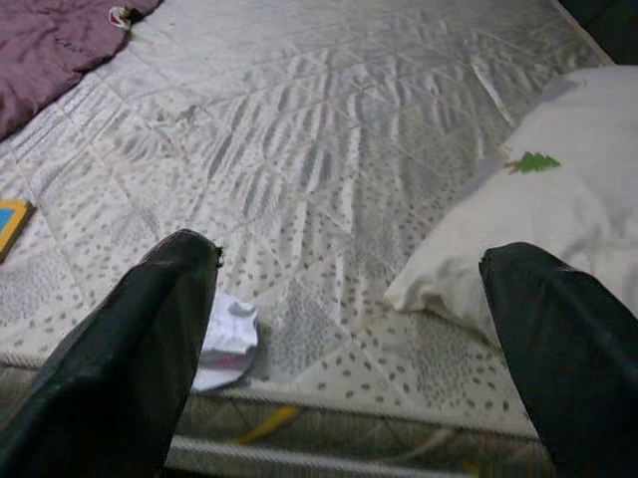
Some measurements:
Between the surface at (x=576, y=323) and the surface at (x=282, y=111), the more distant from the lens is the surface at (x=282, y=111).
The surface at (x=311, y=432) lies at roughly 39.0 cm from the camera.
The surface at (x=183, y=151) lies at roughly 63.4 cm from the camera.
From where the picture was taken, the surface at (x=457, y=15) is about 108.7 cm away.
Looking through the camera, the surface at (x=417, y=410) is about 38.5 cm away.
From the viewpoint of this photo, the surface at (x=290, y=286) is 47.0 cm away.
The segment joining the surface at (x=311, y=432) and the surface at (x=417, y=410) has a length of 10.3 cm.
